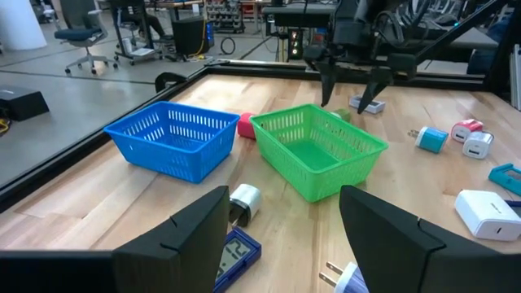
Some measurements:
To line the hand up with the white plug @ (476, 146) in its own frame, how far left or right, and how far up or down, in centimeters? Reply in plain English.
In gripper coordinates, pointing the fingers straight at the white plug @ (476, 146) calls for a shift of 29.4 cm to the right and 6.8 cm down.

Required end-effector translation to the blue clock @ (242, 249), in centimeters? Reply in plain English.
2.8 cm to the left, 10.9 cm down and 9.3 cm forward to get there.

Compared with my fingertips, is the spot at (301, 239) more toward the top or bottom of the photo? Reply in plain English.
The spot at (301, 239) is nearer the bottom of the photo than the fingertips.

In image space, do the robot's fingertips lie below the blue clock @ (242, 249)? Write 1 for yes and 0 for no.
0.

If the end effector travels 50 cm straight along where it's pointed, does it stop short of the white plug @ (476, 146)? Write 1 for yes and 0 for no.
0

